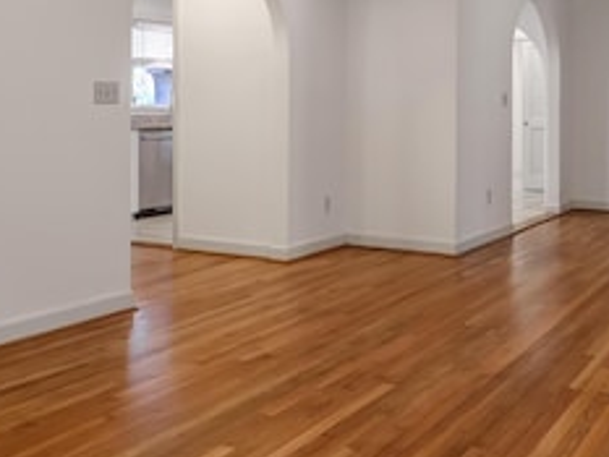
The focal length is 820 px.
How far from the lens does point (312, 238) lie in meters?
6.28

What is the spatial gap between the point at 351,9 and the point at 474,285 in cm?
252

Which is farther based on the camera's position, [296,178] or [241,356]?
[296,178]

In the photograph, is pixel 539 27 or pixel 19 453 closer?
pixel 19 453

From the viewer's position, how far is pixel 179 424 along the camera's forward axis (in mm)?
3035

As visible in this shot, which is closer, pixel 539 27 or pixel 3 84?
pixel 3 84

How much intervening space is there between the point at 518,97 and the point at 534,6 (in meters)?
2.90

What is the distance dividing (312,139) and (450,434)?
356 cm

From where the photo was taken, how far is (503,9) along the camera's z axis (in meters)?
6.73

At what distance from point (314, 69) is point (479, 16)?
4.58ft

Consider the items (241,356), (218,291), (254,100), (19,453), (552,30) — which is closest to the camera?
(19,453)

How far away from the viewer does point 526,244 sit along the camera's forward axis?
6719 millimetres

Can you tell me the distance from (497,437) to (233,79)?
13.0 feet

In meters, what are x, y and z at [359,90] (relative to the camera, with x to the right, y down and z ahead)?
(0.44, -1.11, 6.42)

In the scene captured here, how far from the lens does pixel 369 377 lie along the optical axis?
3.51 meters

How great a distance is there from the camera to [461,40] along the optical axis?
5968mm

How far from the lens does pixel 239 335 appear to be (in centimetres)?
416

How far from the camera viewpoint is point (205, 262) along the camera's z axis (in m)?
6.08

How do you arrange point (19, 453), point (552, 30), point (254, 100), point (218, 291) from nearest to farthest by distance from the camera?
point (19, 453) → point (218, 291) → point (254, 100) → point (552, 30)

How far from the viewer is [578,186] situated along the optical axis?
890cm

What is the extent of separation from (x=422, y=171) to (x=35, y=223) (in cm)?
309

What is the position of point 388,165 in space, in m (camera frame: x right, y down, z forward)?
(0.66, -0.51, 6.39)

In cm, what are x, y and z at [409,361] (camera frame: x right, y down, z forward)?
(47, 57, 372)
